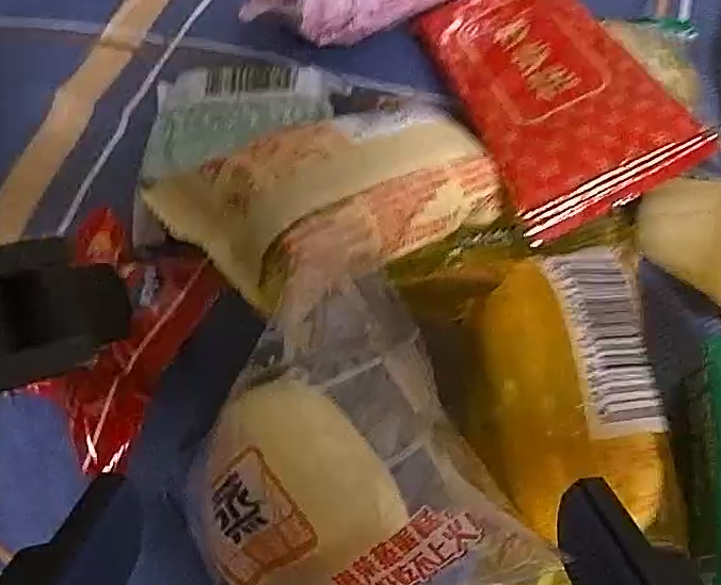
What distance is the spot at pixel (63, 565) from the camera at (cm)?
~7.9 centimetres.
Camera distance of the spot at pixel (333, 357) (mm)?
~139 millimetres.
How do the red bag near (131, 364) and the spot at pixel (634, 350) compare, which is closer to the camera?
The spot at pixel (634, 350).
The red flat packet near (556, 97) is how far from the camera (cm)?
~18.4 centimetres.
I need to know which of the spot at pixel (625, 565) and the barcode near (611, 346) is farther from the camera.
The barcode near (611, 346).
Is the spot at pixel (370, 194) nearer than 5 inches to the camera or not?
No.
